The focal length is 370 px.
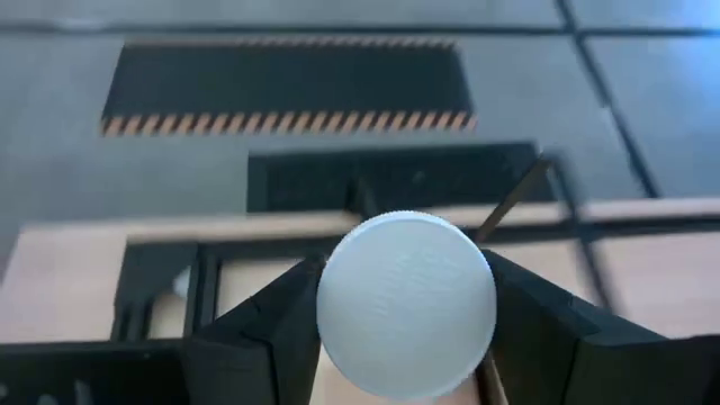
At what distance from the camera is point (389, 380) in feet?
0.248

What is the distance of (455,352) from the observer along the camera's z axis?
77 millimetres

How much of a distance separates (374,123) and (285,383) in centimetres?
138.6

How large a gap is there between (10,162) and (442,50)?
1705 mm

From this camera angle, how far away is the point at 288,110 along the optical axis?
1.413 meters

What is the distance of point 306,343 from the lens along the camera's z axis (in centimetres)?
8.5

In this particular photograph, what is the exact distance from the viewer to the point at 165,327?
0.292m

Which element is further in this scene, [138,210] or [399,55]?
[399,55]

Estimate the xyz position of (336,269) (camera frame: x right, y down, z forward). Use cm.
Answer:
(-0.6, 1.4, 8.0)

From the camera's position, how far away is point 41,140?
1.292 m

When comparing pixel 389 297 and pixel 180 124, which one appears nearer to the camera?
pixel 389 297

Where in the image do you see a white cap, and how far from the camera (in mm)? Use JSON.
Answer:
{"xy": [407, 304], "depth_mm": 76}

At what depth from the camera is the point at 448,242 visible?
7.8 centimetres

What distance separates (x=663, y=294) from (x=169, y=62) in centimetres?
171.6

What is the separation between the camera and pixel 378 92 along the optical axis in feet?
4.868

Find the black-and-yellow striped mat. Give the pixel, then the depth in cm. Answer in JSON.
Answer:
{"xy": [287, 88], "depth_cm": 146.5}

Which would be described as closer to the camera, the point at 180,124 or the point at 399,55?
the point at 180,124

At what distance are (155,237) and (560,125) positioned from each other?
61.30 inches

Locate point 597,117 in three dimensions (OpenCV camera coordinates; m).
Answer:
(0.978, -0.370, 1.506)
